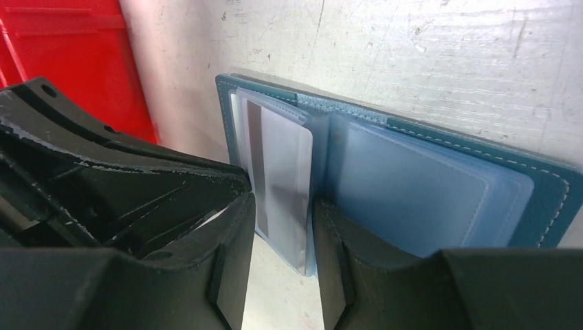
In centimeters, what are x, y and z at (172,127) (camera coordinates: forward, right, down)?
(24.7, -9.7, -3.1)

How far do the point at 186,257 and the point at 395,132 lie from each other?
0.081 metres

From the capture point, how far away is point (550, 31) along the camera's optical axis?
7.5 centimetres

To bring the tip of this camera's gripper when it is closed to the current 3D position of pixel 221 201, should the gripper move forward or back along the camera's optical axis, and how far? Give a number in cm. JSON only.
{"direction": "forward", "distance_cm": 2.5}

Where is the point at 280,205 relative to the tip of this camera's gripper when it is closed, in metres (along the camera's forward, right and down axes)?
(0.008, -0.002, 0.004)

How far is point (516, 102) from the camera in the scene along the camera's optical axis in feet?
0.278

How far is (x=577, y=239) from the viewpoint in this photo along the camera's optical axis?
8.4 cm

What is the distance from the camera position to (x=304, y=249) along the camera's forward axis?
15.6cm

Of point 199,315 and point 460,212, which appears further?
point 460,212

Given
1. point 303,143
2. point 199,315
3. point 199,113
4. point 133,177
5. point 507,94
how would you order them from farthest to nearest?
point 199,113 → point 133,177 → point 303,143 → point 507,94 → point 199,315

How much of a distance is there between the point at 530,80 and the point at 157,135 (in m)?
0.269

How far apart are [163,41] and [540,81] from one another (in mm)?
214

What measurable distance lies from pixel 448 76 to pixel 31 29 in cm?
24.9

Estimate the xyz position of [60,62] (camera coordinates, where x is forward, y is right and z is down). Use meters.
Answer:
(0.210, -0.163, -0.073)

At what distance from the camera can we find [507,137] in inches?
3.51

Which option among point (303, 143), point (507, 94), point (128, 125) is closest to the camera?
point (507, 94)

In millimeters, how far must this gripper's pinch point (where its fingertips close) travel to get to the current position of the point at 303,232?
19

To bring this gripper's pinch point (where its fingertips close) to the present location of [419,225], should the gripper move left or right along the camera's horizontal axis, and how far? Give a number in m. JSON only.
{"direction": "right", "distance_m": 0.051}

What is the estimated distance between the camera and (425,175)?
0.335 feet

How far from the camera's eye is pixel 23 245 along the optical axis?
127 mm

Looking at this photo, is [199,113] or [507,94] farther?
[199,113]

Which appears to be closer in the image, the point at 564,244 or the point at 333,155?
the point at 564,244

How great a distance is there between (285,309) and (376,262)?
0.173 m

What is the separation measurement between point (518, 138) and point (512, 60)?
0.074ft

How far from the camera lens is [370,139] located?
0.113 meters

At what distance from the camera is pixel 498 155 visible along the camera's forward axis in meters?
0.089

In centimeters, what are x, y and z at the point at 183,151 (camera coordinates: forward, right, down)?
(24.7, -8.8, -1.1)
